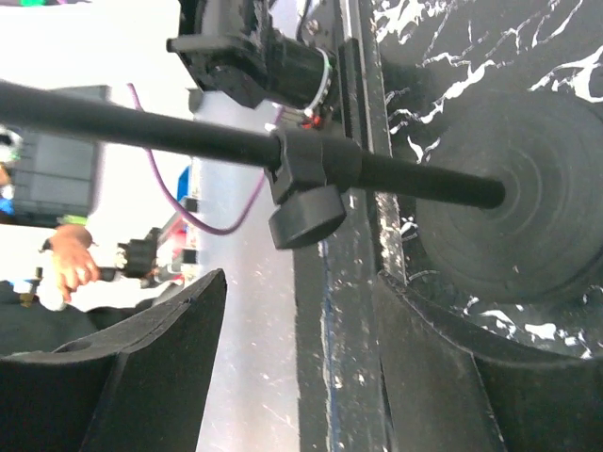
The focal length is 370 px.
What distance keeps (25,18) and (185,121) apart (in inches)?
12.06

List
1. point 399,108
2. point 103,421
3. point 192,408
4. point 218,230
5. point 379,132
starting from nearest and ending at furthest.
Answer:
point 103,421
point 192,408
point 399,108
point 379,132
point 218,230

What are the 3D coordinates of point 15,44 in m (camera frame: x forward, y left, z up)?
(0.306, 0.240, 0.155)

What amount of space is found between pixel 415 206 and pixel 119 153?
7.103 ft

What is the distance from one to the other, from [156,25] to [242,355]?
0.393 m

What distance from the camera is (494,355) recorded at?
0.214ft

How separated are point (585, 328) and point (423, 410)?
132 millimetres

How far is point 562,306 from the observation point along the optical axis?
17.9 centimetres

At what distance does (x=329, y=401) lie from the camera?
32.7 cm

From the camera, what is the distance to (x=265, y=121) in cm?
51.2

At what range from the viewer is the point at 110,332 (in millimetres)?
84

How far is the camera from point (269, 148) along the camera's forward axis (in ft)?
0.409

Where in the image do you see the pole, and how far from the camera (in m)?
(188, 137), 0.113 m

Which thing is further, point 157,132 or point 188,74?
point 188,74

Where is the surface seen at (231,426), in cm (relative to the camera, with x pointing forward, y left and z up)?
(50.8, 9.8, -27.2)

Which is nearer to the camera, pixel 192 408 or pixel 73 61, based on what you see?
pixel 192 408

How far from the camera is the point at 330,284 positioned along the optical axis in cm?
34.8

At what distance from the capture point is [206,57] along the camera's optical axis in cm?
29.8
